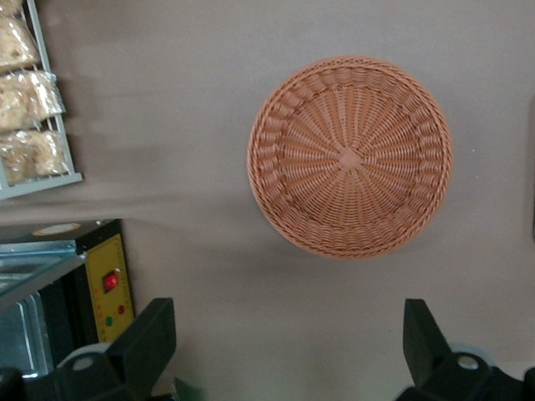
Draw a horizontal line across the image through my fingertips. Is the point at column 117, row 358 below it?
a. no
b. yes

b. yes

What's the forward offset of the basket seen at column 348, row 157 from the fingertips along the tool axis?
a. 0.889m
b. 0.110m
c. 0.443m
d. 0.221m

c. 0.443m

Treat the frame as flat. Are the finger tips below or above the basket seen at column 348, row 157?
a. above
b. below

b. below

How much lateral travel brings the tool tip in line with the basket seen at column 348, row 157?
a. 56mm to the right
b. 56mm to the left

a. 56mm to the right

